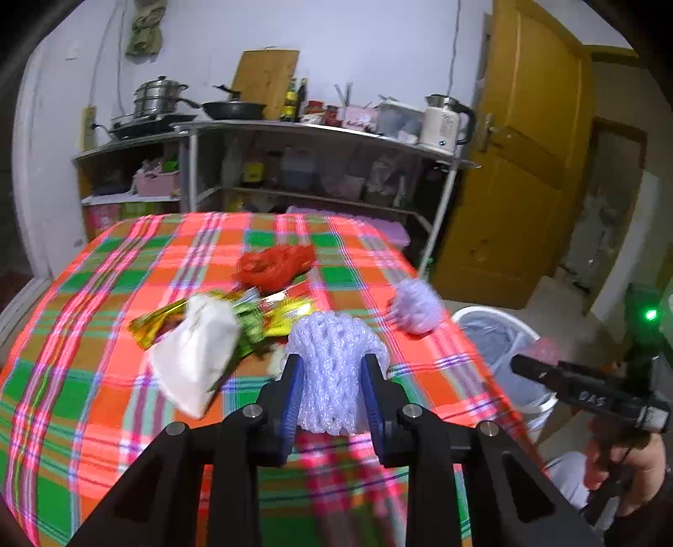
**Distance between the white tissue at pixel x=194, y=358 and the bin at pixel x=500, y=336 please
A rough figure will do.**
53 centimetres

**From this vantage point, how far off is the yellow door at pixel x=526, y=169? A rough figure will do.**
88 centimetres

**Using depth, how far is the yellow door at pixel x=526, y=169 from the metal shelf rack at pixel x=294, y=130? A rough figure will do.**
109 centimetres

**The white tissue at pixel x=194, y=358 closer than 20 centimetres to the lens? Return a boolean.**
True

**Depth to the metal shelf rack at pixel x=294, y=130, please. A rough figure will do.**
79 centimetres

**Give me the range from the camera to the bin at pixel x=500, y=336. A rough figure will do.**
45 centimetres

